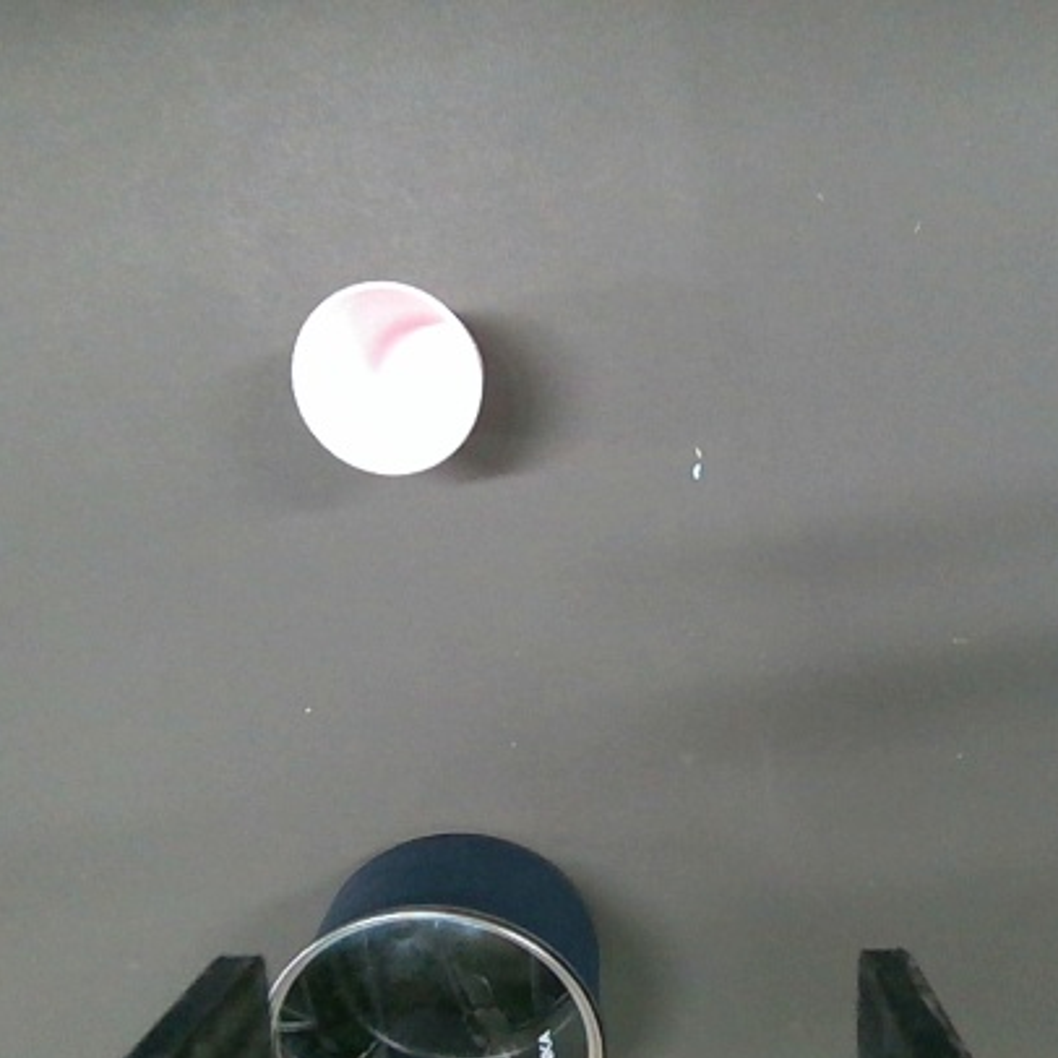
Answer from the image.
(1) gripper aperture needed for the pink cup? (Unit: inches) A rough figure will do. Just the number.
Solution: 3
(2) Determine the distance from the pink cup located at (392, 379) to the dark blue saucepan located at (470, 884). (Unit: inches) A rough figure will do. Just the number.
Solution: 10
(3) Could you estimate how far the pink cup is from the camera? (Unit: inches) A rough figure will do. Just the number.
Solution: 18
